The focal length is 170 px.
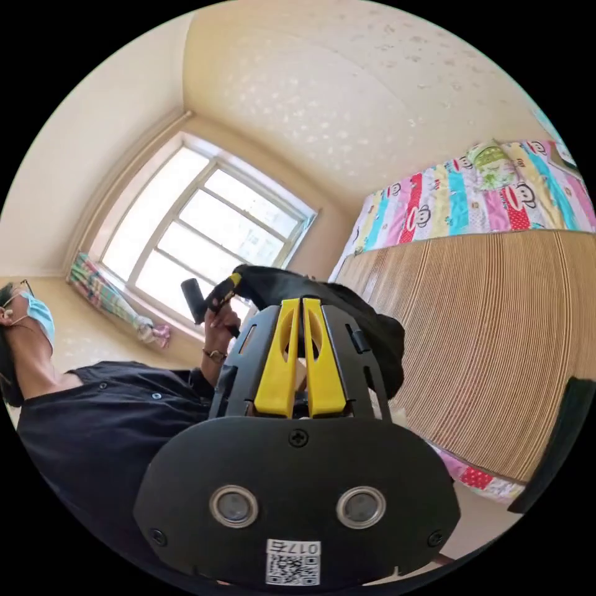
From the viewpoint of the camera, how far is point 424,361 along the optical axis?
499mm

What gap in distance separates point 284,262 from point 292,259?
0.10 meters

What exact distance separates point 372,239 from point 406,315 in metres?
0.70

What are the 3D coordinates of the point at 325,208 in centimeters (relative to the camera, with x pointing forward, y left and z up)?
(175.0, -32.2, 105.9)

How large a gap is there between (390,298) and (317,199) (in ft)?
4.88

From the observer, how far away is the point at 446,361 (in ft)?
1.41

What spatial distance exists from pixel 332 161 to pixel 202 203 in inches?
55.33

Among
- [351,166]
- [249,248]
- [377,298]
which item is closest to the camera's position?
[377,298]

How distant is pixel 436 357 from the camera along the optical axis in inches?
18.42

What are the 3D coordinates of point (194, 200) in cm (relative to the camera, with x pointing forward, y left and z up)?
(149.1, 110.9, 110.9)

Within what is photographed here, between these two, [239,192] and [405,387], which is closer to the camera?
[405,387]

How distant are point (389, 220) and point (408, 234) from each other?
0.866ft

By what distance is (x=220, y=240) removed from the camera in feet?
5.35

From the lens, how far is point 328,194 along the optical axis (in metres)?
1.72

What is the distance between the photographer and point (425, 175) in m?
0.83

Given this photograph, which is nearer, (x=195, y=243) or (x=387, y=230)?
(x=387, y=230)

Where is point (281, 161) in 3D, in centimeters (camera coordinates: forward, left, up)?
(152.3, 16.3, 156.4)

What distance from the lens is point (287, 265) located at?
1673 mm

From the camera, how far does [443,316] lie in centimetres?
50.7

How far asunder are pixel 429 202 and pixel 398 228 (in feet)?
0.88

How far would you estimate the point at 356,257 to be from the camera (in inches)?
45.73

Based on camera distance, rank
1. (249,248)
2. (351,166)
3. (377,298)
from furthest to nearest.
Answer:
(249,248), (351,166), (377,298)
